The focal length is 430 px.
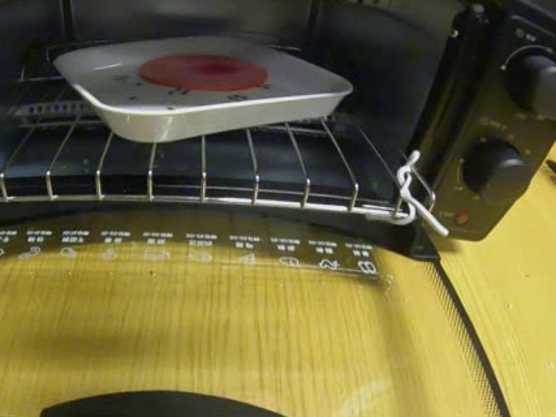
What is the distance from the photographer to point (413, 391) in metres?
0.182

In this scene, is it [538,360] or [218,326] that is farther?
[538,360]

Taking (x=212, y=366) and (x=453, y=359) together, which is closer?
(x=212, y=366)

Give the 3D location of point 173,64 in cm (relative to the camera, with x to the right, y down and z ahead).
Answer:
(-5.5, -10.1, 23.7)

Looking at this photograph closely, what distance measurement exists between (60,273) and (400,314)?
184 millimetres

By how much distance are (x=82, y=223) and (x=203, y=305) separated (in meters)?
0.094

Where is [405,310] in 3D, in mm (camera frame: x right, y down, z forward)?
(73, 61, 227)

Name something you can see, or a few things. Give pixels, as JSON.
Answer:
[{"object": "wire rack", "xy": [175, 172]}, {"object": "black toaster oven", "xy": [520, 28]}, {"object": "white square plate", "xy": [201, 89]}]

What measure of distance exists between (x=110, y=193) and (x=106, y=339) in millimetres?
81

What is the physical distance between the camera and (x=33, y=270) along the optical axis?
194 mm

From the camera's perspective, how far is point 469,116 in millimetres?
191

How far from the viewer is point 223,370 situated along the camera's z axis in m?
0.169

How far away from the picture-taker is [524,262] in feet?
0.972

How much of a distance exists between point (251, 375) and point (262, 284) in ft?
0.192

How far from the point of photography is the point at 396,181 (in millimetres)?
217

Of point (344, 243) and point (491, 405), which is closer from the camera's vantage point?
point (491, 405)

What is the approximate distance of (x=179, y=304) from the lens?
0.195 metres

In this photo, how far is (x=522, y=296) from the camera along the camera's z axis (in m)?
0.263
